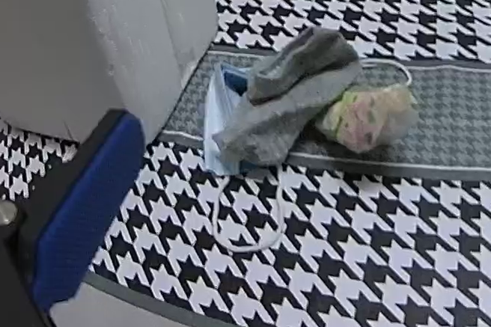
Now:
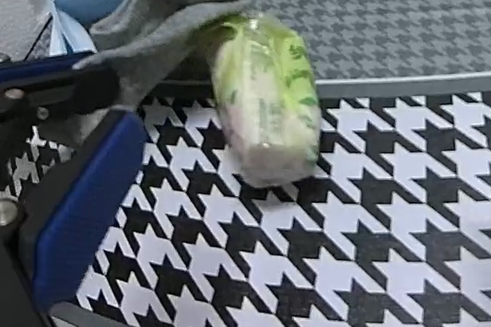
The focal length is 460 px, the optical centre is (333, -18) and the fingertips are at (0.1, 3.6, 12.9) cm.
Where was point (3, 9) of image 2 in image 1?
[162, 73]
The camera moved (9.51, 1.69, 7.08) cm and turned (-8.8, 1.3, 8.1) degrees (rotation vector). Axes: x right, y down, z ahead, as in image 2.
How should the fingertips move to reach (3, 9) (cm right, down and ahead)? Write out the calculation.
In image 1: (162, 73)
Lens distortion: too large to triangulate
Estimated depth: about 24.9 cm
Right of the camera: about -22.1 cm
Down from the camera: about 1.8 cm
From the fingertips = (right, down, depth) - fingertips = (-22.1, 1.8, 24.9) - (0.1, 3.6, 12.9) = (-22.2, -1.8, 12.0) cm
Is that point where the fingertips would close? no
